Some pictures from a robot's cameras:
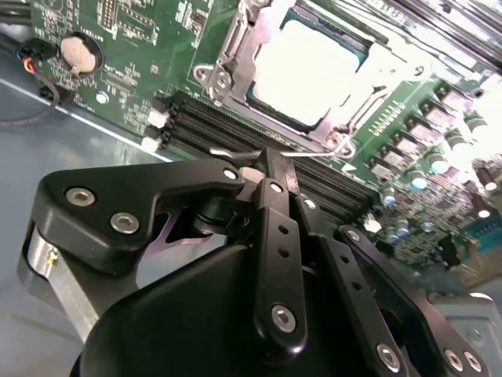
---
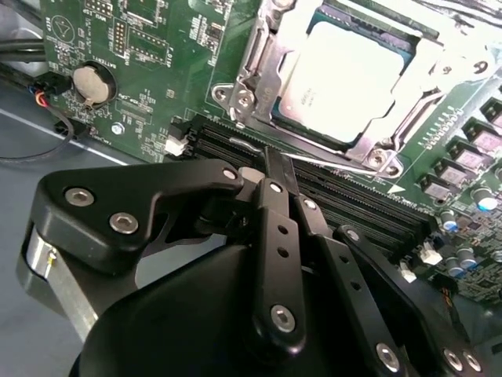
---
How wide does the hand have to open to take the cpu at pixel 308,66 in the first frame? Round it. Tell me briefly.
Just about 5 centimetres.

